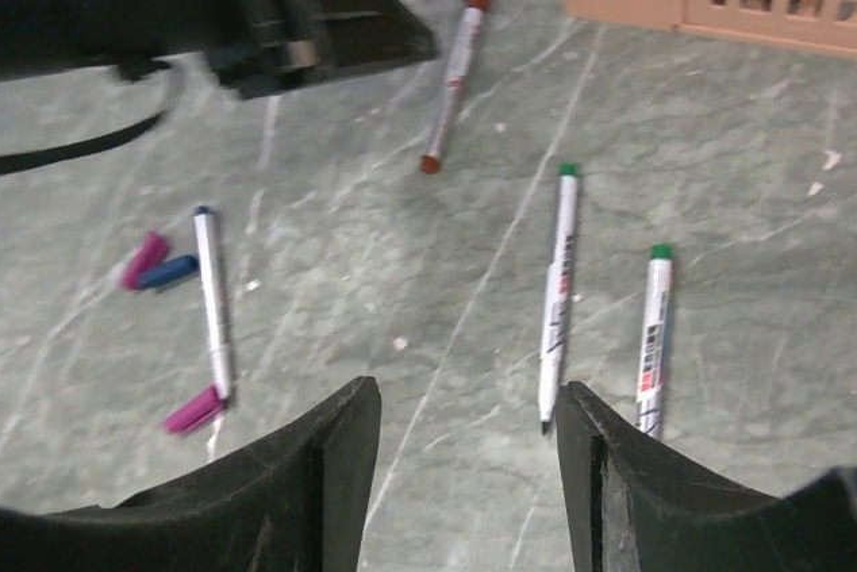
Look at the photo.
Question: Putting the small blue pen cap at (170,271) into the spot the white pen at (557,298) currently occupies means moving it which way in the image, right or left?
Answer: right

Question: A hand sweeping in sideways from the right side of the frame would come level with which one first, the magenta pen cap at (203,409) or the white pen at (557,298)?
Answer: the white pen

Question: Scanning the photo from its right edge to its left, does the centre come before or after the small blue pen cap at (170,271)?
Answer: before

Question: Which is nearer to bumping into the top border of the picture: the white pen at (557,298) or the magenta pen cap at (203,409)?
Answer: the white pen

